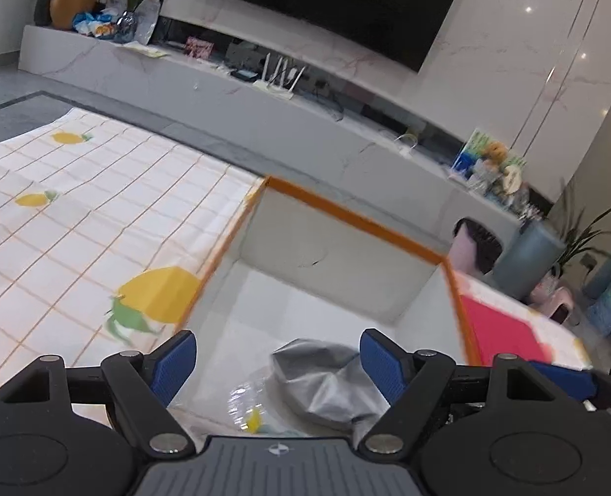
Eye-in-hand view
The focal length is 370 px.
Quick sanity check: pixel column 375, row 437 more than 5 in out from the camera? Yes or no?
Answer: no
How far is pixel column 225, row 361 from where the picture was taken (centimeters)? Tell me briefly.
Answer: Pixel column 225, row 361 has a depth from the camera of 30.3 cm.
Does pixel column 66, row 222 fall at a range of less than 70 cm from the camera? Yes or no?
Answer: yes
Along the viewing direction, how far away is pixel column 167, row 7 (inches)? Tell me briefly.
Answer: Pixel column 167, row 7 sits 63.4 in from the camera.
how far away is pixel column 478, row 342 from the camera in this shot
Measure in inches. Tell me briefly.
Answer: Seen from the camera, pixel column 478, row 342 lies at a depth of 10.9 in.
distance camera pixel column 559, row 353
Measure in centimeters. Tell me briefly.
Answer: The z-distance from the camera to pixel column 559, row 353 is 58.5 cm.
